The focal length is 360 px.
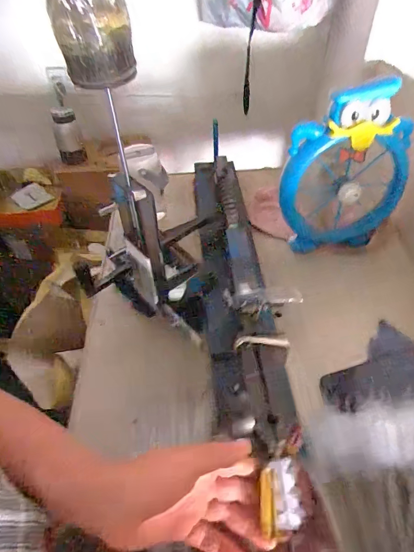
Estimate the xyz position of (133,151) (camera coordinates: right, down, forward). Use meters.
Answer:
(-0.150, -0.255, 0.722)

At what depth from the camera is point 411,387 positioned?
0.49m

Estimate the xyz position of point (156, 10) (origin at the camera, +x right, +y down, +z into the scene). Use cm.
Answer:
(-8.1, -42.8, 55.8)

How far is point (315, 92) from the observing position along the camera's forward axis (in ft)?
4.37

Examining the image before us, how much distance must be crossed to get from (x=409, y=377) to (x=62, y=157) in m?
1.19

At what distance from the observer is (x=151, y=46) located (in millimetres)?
713

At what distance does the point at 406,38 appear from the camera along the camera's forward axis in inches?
34.87

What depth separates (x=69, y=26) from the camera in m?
0.27

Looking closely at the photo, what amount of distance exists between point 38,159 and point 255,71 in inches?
32.63

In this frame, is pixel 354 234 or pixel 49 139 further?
pixel 49 139

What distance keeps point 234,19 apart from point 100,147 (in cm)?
54.6

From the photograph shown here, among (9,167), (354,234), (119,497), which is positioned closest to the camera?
(119,497)

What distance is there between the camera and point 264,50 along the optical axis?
109.2cm

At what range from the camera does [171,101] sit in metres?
1.18

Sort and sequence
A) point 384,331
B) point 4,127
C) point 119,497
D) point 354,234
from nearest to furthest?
1. point 119,497
2. point 384,331
3. point 354,234
4. point 4,127

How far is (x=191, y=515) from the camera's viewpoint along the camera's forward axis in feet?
1.03

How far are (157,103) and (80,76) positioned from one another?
3.236 ft

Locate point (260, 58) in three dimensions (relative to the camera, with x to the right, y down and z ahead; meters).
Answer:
(0.176, -0.720, 1.142)

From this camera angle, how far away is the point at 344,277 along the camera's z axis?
0.69 metres

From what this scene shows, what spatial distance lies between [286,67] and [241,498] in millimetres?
1282

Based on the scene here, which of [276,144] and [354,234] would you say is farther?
[276,144]

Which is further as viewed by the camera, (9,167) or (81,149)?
(9,167)

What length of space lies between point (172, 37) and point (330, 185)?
0.43 metres
